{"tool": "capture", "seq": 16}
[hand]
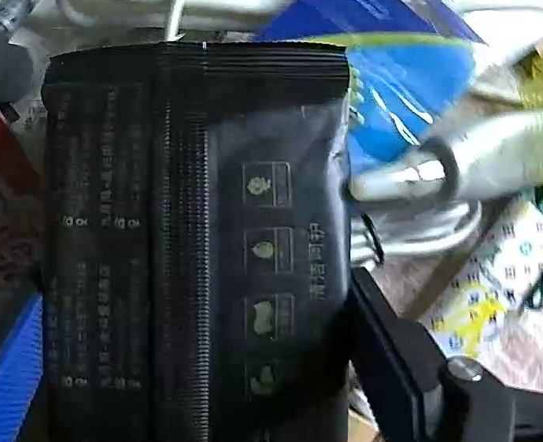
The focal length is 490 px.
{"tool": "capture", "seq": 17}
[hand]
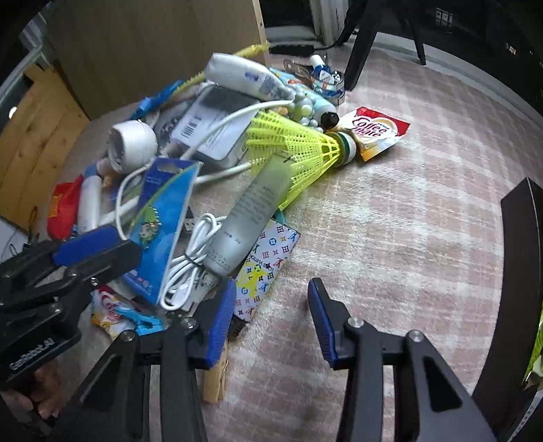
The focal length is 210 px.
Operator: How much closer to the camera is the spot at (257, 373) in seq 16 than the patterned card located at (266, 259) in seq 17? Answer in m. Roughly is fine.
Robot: 0.02 meters
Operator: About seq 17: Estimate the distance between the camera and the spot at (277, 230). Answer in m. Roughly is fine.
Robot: ~0.13 meters
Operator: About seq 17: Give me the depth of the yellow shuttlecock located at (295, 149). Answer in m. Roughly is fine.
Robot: ~0.13 meters
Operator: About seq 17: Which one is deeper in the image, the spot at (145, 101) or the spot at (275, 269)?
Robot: The spot at (145, 101)
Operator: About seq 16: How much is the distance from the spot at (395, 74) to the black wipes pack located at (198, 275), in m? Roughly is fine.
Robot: ~0.08 meters
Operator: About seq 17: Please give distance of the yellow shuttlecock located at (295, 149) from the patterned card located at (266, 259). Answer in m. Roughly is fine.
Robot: ~0.07 meters
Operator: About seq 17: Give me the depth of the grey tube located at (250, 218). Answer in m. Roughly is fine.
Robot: ~0.13 meters
